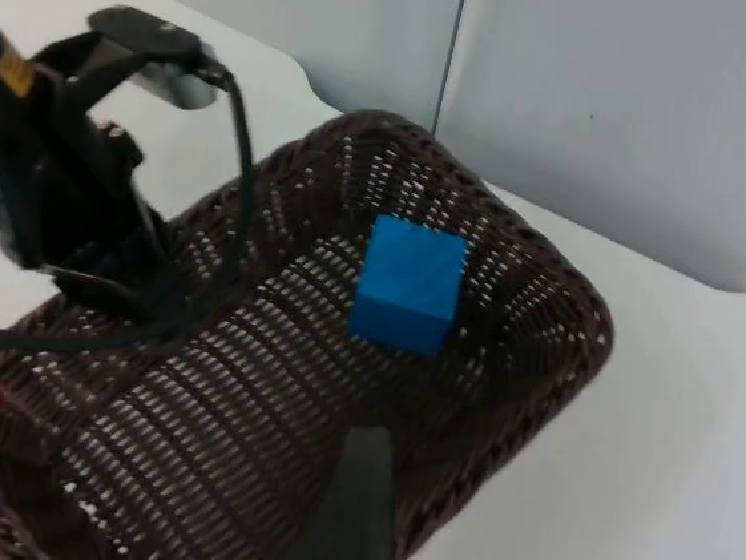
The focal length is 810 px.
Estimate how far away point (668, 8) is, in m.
0.47
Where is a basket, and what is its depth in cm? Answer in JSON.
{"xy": [190, 446], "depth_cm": 50.7}
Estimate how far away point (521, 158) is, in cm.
63.7
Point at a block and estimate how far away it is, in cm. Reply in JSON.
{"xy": [406, 299], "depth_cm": 49.6}
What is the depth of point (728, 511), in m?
0.51
